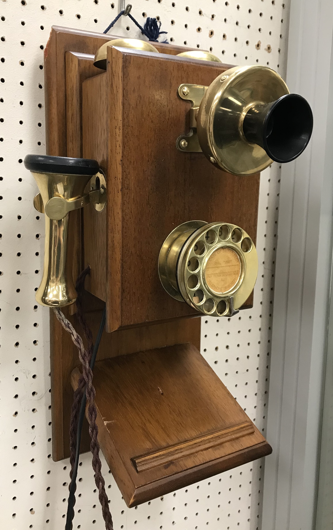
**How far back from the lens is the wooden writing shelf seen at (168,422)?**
about 0.610 m

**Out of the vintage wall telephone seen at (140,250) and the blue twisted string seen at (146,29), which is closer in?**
the vintage wall telephone

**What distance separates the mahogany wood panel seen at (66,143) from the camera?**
about 0.610 m

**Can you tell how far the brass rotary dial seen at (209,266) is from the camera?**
about 0.568 m

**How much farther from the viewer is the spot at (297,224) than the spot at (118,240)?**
about 0.266 m

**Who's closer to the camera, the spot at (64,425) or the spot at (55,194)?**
the spot at (55,194)

